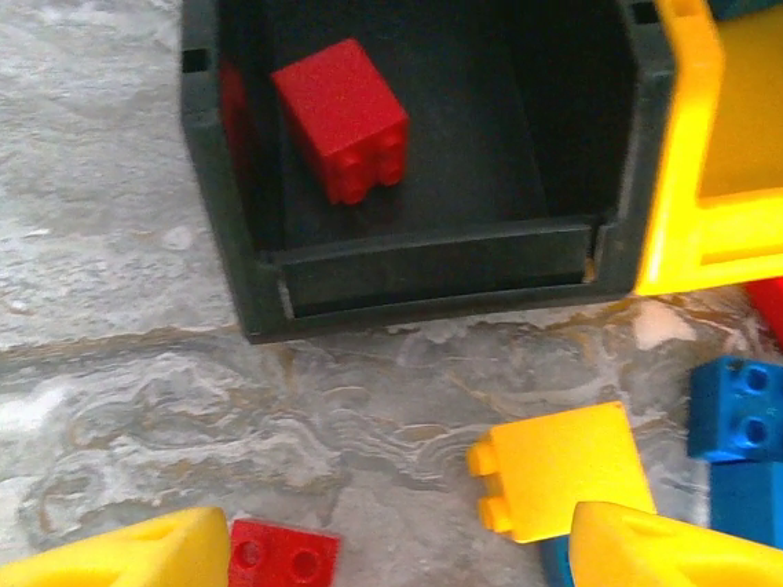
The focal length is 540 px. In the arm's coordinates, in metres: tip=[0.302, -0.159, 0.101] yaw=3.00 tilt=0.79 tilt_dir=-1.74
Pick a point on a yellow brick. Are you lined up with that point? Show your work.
Yellow brick: pixel (562, 476)
Where the gripper would land, going straight down: (392, 529)
Error right in the picture ≈ 0.047 m
Error up in the picture ≈ 0.014 m
Picture right, in the arm's axes = (cos(yaw), sin(yaw)) = (cos(3.00), sin(3.00)) = (-0.990, 0.141)
Picture up, in the arm's axes = (-sin(yaw), cos(yaw)) = (-0.141, -0.990)
Move = error right · picture right + error up · picture up = 0.047 · (-0.990, 0.141) + 0.014 · (-0.141, -0.990) = (-0.049, -0.007) m
Target = tip + move = (0.302, -0.159) + (-0.049, -0.007) = (0.253, -0.166) m
Distance to move = √((-0.049)² + (-0.007)²) = 0.049 m
Lined up (within 0.02 m)? 0.049 ≥ 0.02, so no
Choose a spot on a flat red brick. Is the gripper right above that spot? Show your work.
Flat red brick: pixel (280, 586)
Where the gripper would land, going straight down: (392, 529)
Error right in the picture ≈ -0.031 m
Error up in the picture ≈ -0.015 m
Picture right, in the arm's axes = (cos(yaw), sin(yaw)) = (cos(3.00), sin(3.00)) = (-0.990, 0.141)
Picture up, in the arm's axes = (-sin(yaw), cos(yaw)) = (-0.141, -0.990)
Move = error right · picture right + error up · picture up = -0.031 · (-0.990, 0.141) + (-0.015) · (-0.141, -0.990) = (0.033, 0.010) m
Target = tip + move = (0.302, -0.159) + (0.033, 0.010) = (0.335, -0.149) m
Distance to move = √(0.033² + 0.010²) = 0.034 m
Lined up (within 0.02 m)? 0.034 ≥ 0.02, so no
